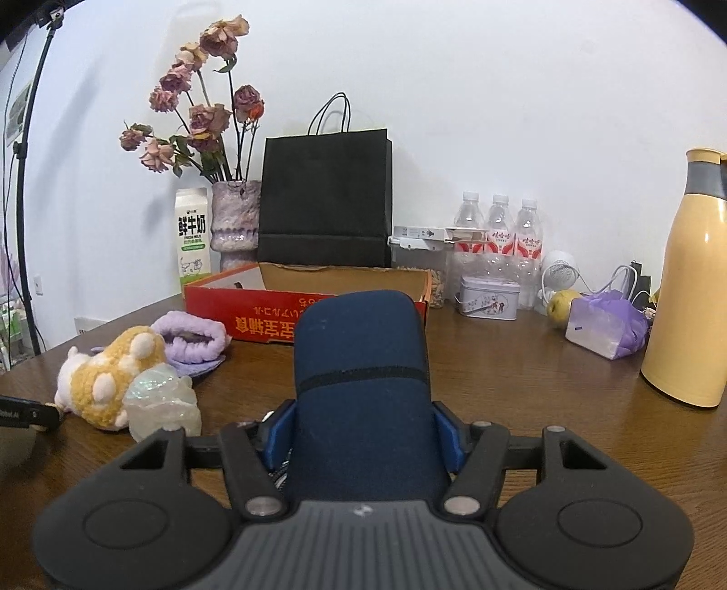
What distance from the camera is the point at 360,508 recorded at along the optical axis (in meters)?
0.055

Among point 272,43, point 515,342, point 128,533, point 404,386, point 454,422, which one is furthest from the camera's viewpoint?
point 272,43

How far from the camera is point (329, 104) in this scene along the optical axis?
614mm

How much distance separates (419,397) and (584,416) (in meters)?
0.244

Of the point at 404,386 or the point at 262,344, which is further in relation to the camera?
the point at 262,344

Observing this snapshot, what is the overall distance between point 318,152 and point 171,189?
48.4 cm

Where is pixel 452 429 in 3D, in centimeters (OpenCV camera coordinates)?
(2.9, 3.4, 10.5)

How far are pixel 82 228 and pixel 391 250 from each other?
1.131 metres

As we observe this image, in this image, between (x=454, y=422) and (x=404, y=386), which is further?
(x=404, y=386)

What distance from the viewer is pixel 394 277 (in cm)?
58.7

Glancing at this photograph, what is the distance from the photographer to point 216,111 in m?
0.484

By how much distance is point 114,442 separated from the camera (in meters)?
0.205

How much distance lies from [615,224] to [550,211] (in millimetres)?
171

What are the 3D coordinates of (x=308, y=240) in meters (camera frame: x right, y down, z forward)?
(-0.106, -0.164, 0.617)

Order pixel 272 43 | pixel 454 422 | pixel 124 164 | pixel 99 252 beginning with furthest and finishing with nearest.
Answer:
1. pixel 99 252
2. pixel 124 164
3. pixel 272 43
4. pixel 454 422

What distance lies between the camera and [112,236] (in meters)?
0.846

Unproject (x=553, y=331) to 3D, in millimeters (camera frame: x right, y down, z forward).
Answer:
(320, 7, 509)

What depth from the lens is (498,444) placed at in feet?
0.265

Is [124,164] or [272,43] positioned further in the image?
[124,164]

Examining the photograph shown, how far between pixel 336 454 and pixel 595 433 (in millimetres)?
257

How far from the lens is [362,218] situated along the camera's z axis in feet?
1.913

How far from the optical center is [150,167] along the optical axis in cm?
50.8

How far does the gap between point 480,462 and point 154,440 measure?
8.4 centimetres
